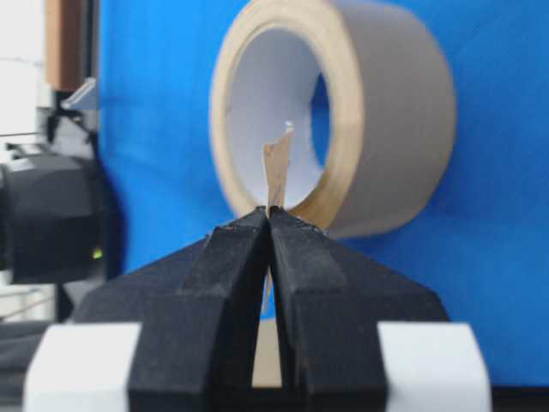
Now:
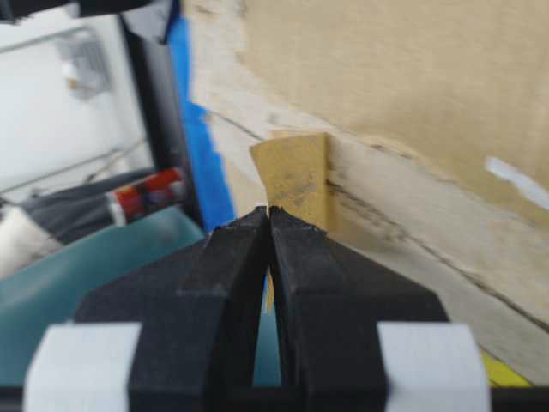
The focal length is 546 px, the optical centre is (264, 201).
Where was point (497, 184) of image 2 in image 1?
out of view
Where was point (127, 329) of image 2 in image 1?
on the gripper
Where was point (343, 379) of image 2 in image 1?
on the gripper
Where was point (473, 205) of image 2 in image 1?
out of view
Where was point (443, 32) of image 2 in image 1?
out of view
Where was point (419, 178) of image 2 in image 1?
out of view
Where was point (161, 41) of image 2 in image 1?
hidden
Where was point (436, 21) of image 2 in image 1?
out of view
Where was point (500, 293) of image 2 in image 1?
out of view
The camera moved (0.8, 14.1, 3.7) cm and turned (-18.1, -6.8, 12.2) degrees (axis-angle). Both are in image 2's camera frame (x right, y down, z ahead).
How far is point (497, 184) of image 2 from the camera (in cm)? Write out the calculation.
Same point in image 1: out of view, so can't triangulate
Depth ≈ 12.4 cm
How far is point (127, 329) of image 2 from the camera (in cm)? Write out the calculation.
Same point in image 1: it moves with the camera, so can't triangulate
Depth ≈ 6.8 cm
